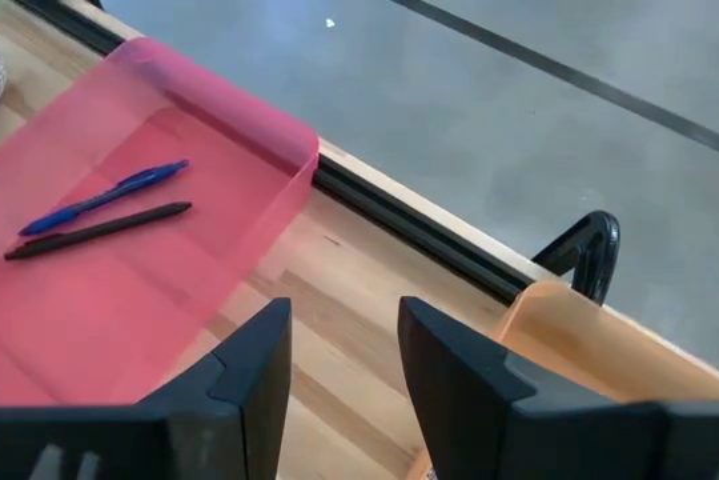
Which of right or left would make the claim 'the blue pen @ (108, 195) isn't on the gripper's ___' the truth, judging by the camera view?
=> right
After mirroring the image top-to-bottom, on which side of the gripper, right or left, would the black pen @ (95, 231) sit?
=> left
To spot the blue pen @ (108, 195) near the end of an edge-to-edge sweep of the photo, should the sweep begin at the left or right edge?
=> right
